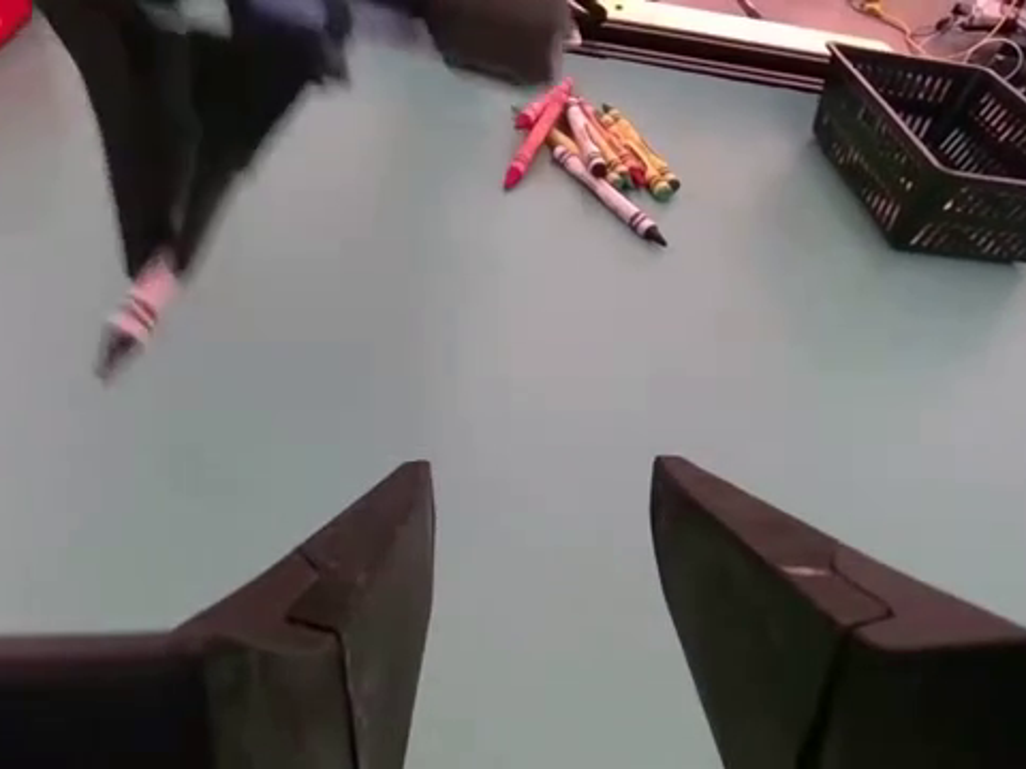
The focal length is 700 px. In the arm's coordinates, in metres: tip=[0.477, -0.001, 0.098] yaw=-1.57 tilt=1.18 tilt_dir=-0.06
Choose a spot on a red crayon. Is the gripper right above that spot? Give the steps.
Red crayon: at (535, 137)
Where the gripper would land: (459, 737)
Error right in the image ≈ 0.033 m
Error up in the image ≈ 0.305 m
Image right, in the arm's axes = (cos(yaw), sin(yaw)) = (cos(-1.57), sin(-1.57)) = (0.001, -1.000)
Image up, in the arm's axes = (-sin(yaw), cos(yaw)) = (1.000, 0.001)
Move = error right × image right + error up × image up = 0.033 × (0.001, -1.000) + 0.305 × (1.000, 0.001) = (0.305, -0.033) m
New position = tip + move = (0.477, -0.001) + (0.305, -0.033) = (0.782, -0.034) m
Length of the move = √(0.305² + (-0.033)²) = 0.307 m
Lined up (within 0.02 m)? 0.307 ≥ 0.02, so no
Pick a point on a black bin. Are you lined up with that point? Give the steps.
Black bin: at (977, 182)
Where the gripper would land: (459, 737)
Error right in the image ≈ 0.240 m
Error up in the image ≈ 0.244 m
Image right, in the arm's axes = (cos(yaw), sin(yaw)) = (cos(-1.57), sin(-1.57)) = (0.001, -1.000)
Image up, in the arm's axes = (-sin(yaw), cos(yaw)) = (1.000, 0.001)
Move = error right × image right + error up × image up = 0.240 × (0.001, -1.000) + 0.244 × (1.000, 0.001) = (0.244, -0.240) m
New position = tip + move = (0.477, -0.001) + (0.244, -0.240) = (0.721, -0.241) m
Length of the move = √(0.244² + (-0.240)²) = 0.342 m
Lined up (within 0.02 m)? 0.342 ≥ 0.02, so no
